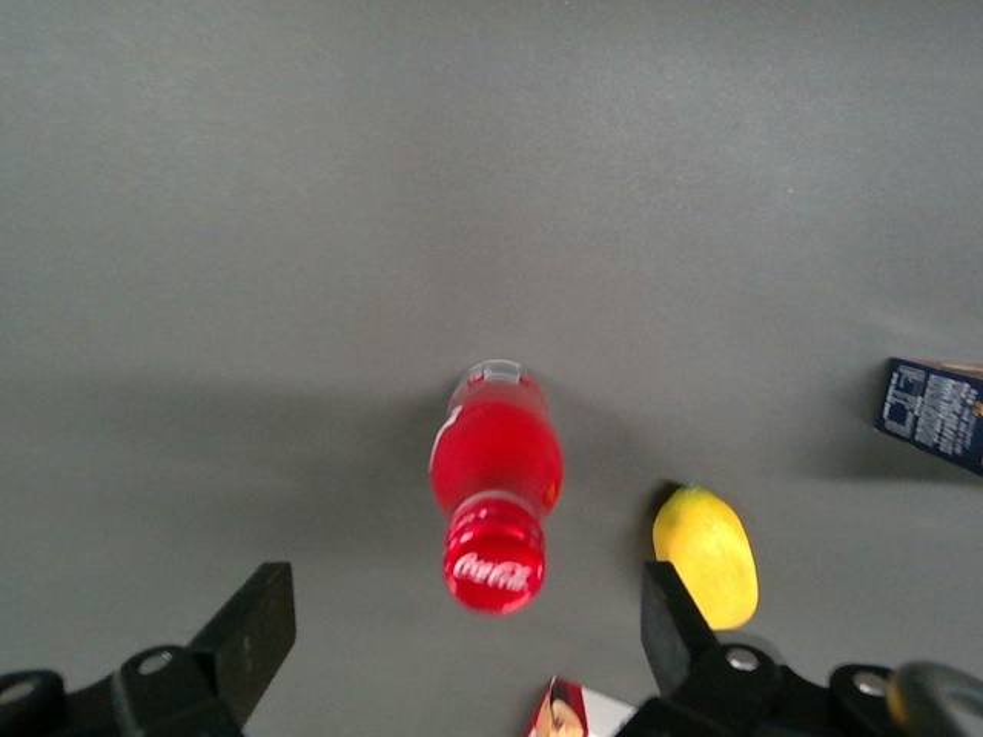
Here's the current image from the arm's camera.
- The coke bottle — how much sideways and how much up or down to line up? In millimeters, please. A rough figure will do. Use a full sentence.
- Pointing the fingers straight at the coke bottle calls for a shift of 9 mm to the right and 17 mm up.
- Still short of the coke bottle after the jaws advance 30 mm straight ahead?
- Yes.
